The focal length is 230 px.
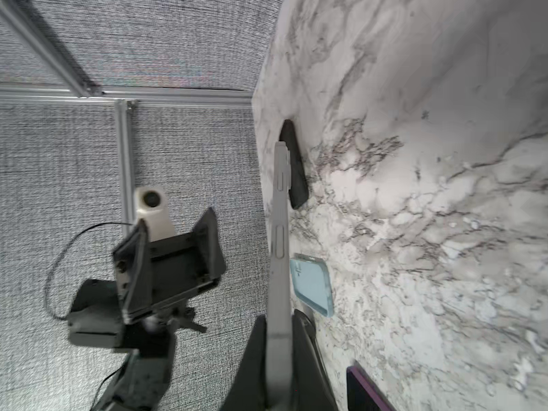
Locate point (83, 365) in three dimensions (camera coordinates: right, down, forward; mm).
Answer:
(-494, 390, 623)

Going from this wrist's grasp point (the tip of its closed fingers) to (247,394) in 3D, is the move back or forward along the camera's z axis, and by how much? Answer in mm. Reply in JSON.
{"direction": "back", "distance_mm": 36}

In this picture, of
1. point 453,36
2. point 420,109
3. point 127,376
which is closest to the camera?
point 453,36

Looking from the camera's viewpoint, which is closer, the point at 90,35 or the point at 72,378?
the point at 90,35

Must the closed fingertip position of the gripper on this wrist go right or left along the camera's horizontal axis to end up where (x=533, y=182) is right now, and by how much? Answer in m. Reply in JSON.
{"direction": "right", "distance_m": 0.133}

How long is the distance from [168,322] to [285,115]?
37.4 centimetres

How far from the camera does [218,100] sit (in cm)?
74.2

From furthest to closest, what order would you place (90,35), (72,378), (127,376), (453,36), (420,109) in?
(72,378)
(90,35)
(127,376)
(420,109)
(453,36)

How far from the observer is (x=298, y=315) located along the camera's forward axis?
431 millimetres

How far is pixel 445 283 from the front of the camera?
0.549ft

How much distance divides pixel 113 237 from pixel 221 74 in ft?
1.751

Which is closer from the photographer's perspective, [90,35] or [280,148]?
[280,148]

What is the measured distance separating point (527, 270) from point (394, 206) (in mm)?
95

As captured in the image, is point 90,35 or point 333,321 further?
point 90,35

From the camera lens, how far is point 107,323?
282 millimetres

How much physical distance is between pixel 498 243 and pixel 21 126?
0.979m

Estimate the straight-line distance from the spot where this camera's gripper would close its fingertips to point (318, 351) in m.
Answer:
0.374

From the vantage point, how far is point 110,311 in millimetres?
282

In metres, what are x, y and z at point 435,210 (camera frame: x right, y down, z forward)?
(0.121, 0.003, 0.169)

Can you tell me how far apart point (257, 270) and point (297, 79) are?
56.3 cm

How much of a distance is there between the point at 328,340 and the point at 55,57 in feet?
2.526

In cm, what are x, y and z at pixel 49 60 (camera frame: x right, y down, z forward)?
(-48.5, -29.5, 50.0)

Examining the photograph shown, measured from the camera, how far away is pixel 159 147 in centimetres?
72.5

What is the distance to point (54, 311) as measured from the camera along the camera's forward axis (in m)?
0.619

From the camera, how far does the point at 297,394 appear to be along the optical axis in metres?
0.064

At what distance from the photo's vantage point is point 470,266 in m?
0.149

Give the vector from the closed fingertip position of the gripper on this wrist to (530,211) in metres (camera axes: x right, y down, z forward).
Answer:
(0.133, -0.044, 0.021)
